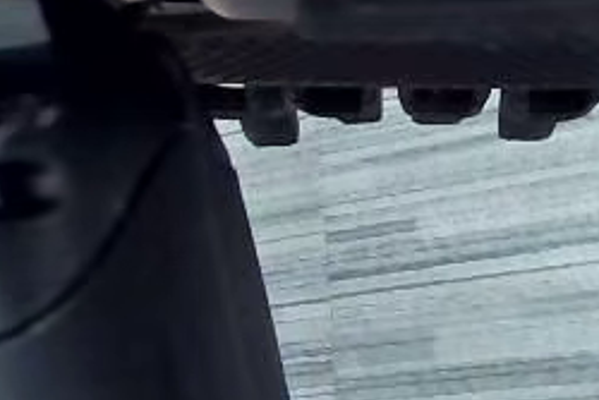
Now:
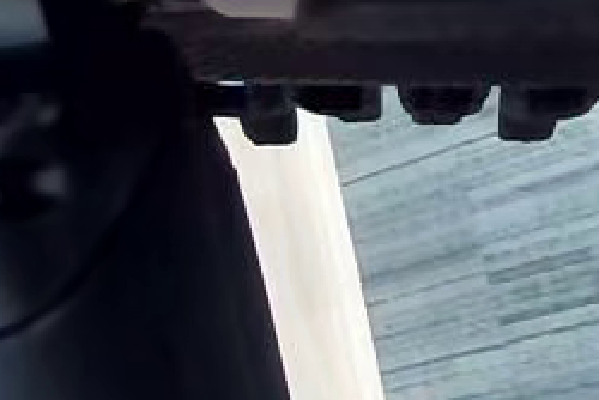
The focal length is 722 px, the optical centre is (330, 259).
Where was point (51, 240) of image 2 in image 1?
on the gripper
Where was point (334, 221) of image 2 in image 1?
hidden
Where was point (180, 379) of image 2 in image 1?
on the gripper
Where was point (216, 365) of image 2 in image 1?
on the gripper
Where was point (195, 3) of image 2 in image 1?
on the gripper
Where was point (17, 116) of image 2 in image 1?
on the gripper
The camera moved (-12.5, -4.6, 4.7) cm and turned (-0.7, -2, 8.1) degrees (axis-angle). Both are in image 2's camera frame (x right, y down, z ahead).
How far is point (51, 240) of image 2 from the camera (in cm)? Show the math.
In image 1: it moves with the camera, so can't triangulate
Estimated depth ≈ 4.5 cm
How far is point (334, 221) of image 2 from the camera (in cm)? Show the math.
In image 1: hidden, so can't triangulate
Estimated depth ≈ 66.5 cm
